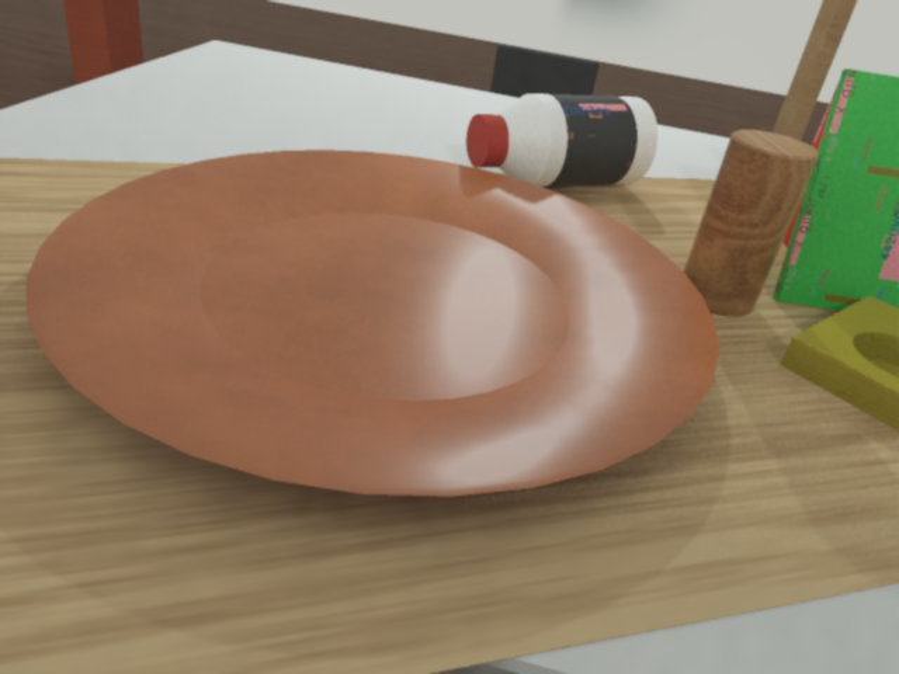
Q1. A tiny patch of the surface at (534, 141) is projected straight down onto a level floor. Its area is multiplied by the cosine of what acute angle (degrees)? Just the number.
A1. 74

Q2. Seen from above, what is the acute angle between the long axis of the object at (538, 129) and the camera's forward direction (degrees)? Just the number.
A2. 62

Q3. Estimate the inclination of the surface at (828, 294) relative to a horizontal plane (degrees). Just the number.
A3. 76

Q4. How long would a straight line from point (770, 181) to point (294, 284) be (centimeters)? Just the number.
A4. 19.8

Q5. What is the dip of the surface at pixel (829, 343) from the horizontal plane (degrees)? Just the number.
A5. 0

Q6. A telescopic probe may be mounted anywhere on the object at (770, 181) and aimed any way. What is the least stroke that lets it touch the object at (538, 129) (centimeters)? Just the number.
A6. 10.0

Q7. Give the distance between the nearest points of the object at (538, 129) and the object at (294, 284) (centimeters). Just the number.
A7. 0.7

